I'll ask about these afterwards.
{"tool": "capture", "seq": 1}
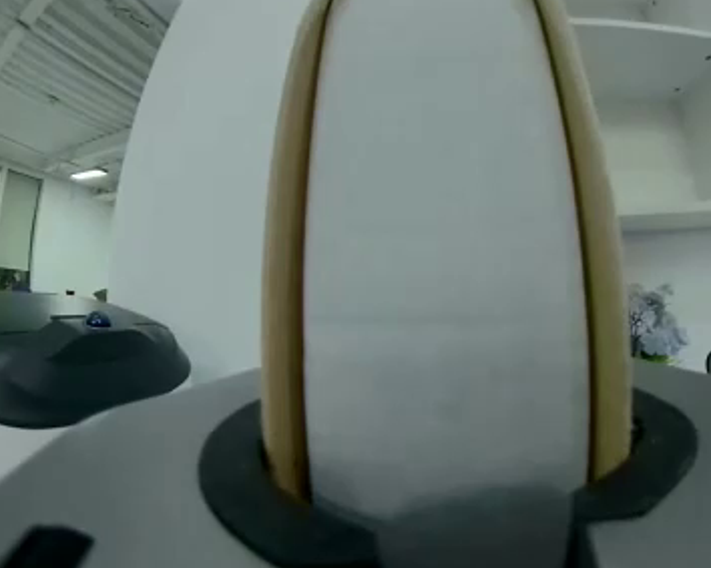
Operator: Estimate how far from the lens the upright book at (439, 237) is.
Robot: approx. 5.8 centimetres
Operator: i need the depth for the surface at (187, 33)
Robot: approx. 94.7 centimetres
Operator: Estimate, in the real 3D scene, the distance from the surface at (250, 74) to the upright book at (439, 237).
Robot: approx. 99.5 centimetres
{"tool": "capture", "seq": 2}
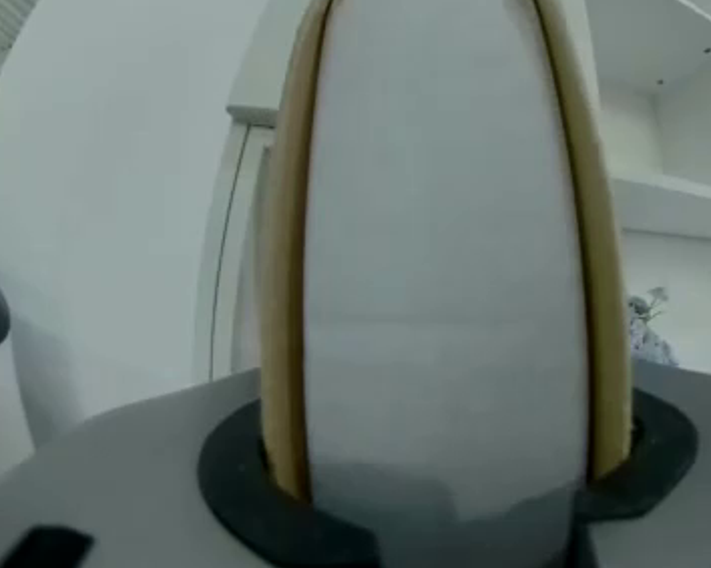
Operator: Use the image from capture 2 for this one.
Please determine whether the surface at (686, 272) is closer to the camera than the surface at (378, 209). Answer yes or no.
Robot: no
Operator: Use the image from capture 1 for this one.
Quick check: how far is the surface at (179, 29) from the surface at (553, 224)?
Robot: approx. 160.9 centimetres
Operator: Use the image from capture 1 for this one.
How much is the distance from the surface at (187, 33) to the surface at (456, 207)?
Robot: approx. 149.9 centimetres
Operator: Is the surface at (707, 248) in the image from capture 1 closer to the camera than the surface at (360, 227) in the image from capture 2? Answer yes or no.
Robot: no
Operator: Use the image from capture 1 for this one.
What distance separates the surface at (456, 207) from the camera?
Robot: approx. 5.6 centimetres
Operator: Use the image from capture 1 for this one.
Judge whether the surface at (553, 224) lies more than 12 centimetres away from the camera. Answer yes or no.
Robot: no
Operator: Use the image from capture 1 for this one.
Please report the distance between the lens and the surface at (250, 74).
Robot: approx. 77.7 centimetres
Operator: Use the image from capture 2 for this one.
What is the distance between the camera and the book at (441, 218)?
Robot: approx. 6.0 centimetres
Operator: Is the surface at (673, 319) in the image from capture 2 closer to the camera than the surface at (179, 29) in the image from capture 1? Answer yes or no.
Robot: yes
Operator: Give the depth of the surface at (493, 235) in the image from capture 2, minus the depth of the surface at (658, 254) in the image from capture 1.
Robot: -36.4 centimetres
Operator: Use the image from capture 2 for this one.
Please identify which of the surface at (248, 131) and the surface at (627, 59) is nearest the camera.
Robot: the surface at (248, 131)
